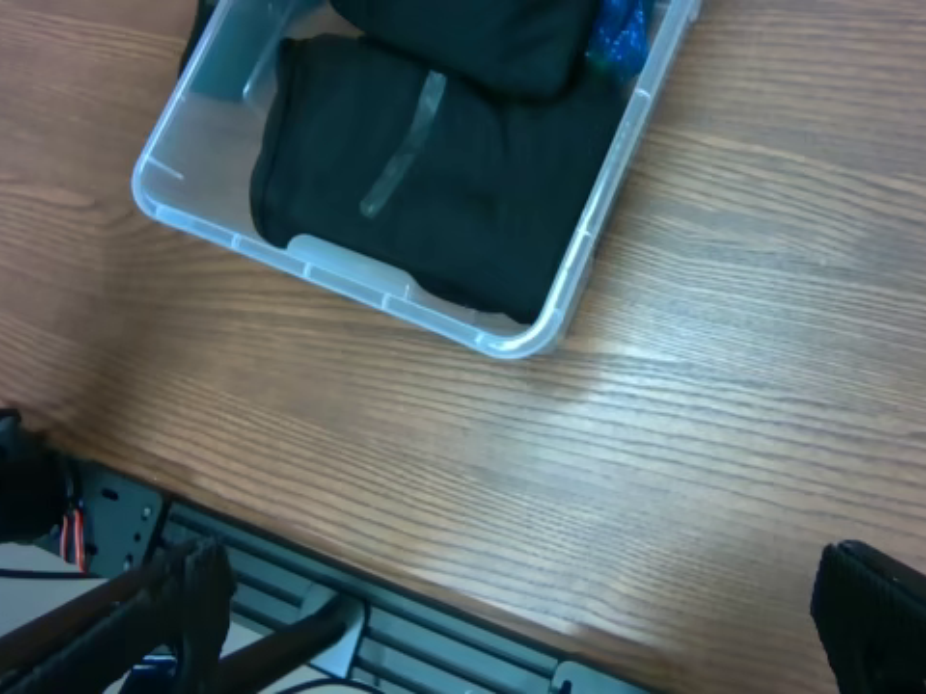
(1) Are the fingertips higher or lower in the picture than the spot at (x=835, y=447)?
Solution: In the picture, the fingertips appear lower than the spot at (x=835, y=447).
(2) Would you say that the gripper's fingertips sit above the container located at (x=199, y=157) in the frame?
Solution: No.
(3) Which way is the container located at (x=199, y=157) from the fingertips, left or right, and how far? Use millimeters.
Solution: 209 millimeters to the left, more or less.
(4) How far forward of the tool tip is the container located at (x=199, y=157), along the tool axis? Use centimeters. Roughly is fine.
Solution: 34 centimeters more.
